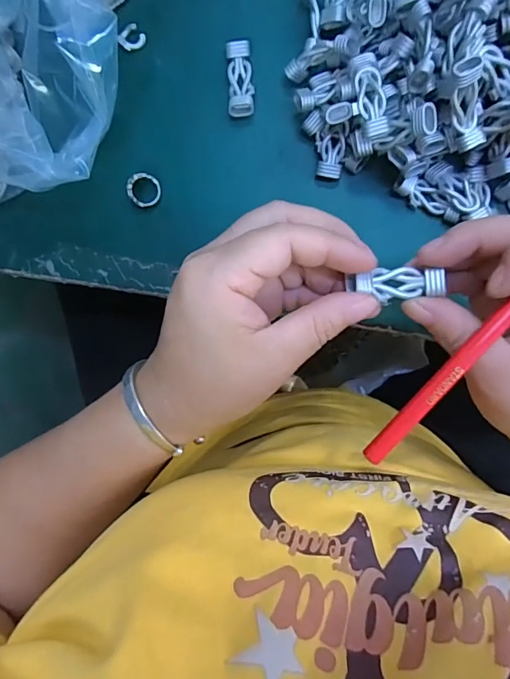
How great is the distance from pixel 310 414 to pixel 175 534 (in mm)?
187

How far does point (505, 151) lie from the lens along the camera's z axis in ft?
0.83

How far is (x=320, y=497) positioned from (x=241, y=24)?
286 mm

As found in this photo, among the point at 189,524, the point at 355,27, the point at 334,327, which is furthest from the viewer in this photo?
the point at 355,27

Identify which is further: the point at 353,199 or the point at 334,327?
the point at 353,199

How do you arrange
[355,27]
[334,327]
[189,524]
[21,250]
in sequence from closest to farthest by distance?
1. [189,524]
2. [334,327]
3. [355,27]
4. [21,250]

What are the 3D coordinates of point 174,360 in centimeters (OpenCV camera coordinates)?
(-3.4, 0.9, 18.8)

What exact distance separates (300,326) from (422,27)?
0.18 metres

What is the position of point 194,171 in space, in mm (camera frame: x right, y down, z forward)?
(-39, -108, 289)

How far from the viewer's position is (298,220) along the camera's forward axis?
198 millimetres

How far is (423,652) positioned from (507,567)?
5.3 centimetres

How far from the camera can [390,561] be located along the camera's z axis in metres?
0.18

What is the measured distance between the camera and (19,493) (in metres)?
0.22

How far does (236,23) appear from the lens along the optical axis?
0.939ft

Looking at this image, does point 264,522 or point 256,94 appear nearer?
point 264,522

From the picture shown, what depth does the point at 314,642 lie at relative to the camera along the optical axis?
149 mm

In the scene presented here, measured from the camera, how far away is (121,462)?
0.21 metres

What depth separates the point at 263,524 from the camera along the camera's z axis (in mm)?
178

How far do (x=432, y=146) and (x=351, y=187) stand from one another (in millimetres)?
52

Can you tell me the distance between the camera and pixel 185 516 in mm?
179

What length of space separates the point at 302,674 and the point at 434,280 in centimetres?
15.9

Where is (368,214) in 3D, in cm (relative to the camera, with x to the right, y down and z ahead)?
(7.3, -8.1, 29.0)

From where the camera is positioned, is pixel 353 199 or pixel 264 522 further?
pixel 353 199
